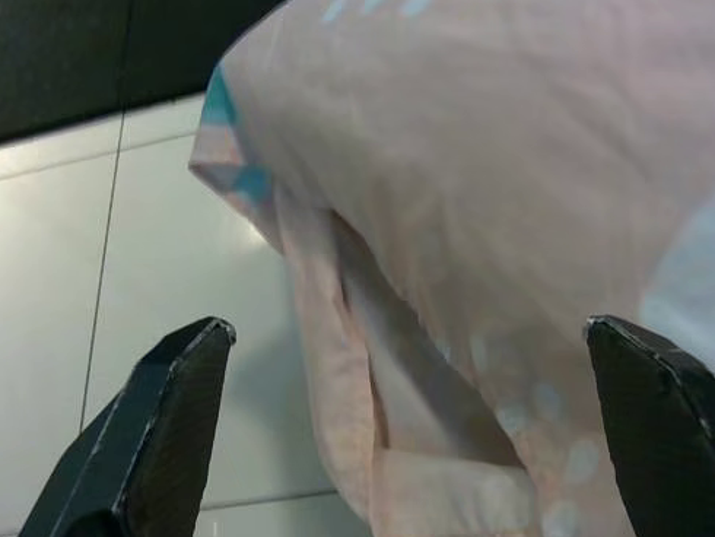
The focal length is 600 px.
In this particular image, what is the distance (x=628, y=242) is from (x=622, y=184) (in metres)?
0.017

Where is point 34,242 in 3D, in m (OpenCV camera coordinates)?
(-0.484, -0.038, 0.904)

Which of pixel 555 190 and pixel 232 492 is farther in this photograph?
pixel 232 492

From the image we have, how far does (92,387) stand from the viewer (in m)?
0.783

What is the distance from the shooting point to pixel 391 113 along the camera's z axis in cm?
23.4

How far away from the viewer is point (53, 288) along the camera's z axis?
33.97 inches

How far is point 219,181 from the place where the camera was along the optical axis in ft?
1.238

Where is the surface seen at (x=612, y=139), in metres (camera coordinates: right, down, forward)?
(0.074, -0.037, 0.173)

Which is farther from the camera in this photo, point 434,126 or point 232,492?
point 232,492

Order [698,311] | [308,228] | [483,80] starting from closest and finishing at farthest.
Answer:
[698,311], [483,80], [308,228]

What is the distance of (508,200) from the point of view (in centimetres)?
19.5

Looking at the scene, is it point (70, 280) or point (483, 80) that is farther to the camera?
point (70, 280)

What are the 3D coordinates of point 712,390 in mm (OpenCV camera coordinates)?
(48, 17, 80)

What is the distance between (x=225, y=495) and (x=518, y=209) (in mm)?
589

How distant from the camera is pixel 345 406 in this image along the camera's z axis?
29.0cm

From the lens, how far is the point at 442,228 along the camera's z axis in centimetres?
21.7

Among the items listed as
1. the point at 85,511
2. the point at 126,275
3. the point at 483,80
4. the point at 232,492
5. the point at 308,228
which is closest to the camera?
the point at 85,511

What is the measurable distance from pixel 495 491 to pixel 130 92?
36.73 inches

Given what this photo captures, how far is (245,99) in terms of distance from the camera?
31.6 cm

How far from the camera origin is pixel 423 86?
22.3 cm

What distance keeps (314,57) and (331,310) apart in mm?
119

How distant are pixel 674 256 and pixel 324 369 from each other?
0.603 ft

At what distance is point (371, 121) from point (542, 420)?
13.1 cm
